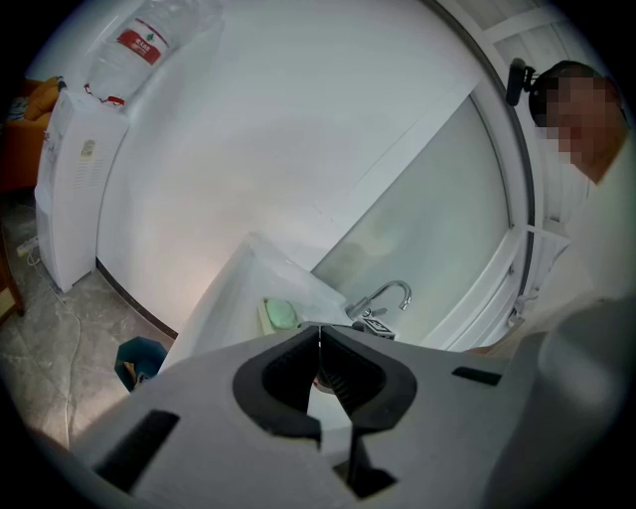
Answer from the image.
**Question:** How far away does point (188, 202) sit from the point where this was shot? Report lengths in cm. Leave out the unit.
**Answer:** 40

**Question:** Depth reading at point (356, 164)? Report lengths in cm. Leave out the unit.
**Answer:** 45

**Question:** Depth check: is point (233, 317) in front of point (266, 245) from the camera's point of view? Reply YES or NO.
**Answer:** YES

**Question:** From the camera, how far is point (285, 167)? Report lengths in cm. Leave out the unit.
**Answer:** 43

